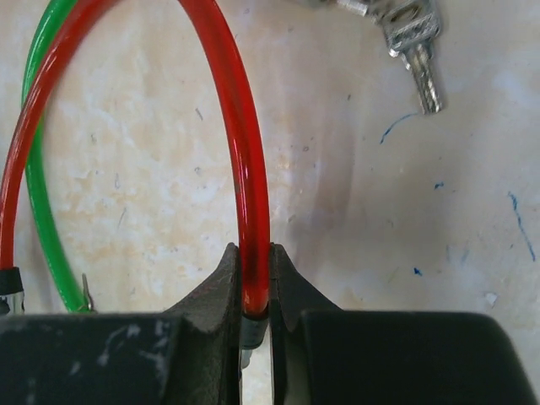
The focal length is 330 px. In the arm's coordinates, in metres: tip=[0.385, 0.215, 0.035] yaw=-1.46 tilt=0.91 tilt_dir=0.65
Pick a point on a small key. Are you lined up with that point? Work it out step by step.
Small key: at (411, 24)
Spot straight below the gripper: (282, 242)
Error right in the image ~ 0.055 m
Error up in the image ~ 0.089 m
Image right, in the arm's axes = (cos(yaw), sin(yaw)) = (cos(-1.46), sin(-1.46)) = (0.111, -0.994)
Image up, in the arm's axes = (-sin(yaw), cos(yaw)) = (0.994, 0.111)
Move = error right * image right + error up * image up = 0.055 * (0.111, -0.994) + 0.089 * (0.994, 0.111) = (0.095, -0.045) m
Target = tip + move = (0.385, 0.215) + (0.095, -0.045) = (0.480, 0.170) m
Length of the move = sqrt(0.095**2 + (-0.045)**2) = 0.105 m
Lined up (within 0.02 m)? 0.105 >= 0.02, so no
